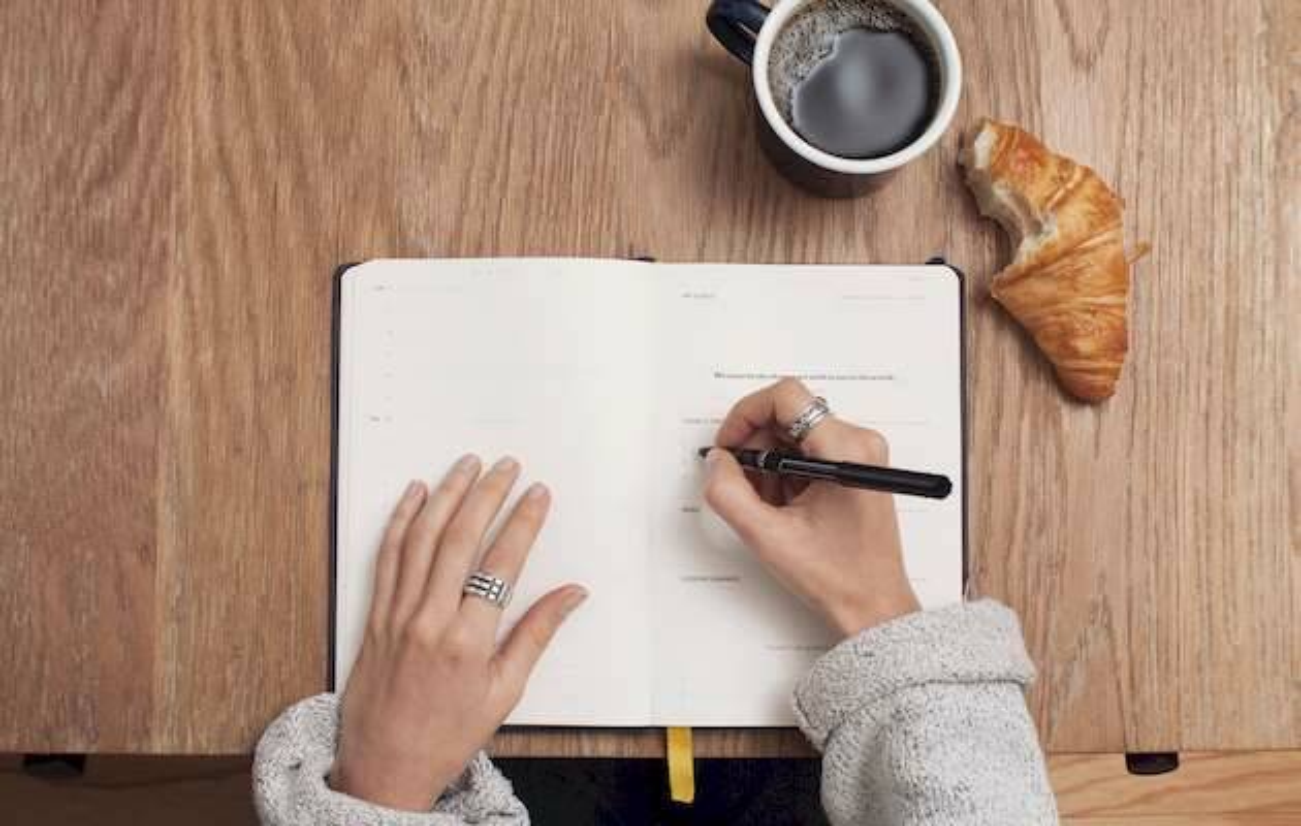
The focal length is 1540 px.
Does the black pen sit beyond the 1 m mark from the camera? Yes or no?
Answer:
No
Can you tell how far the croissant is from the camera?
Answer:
0.708 m
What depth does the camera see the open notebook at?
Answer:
0.727 m
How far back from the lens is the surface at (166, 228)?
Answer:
0.738 m
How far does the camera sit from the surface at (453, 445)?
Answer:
0.727 m
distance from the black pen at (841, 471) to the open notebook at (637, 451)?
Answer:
0.102 m
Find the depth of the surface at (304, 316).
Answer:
0.736 m
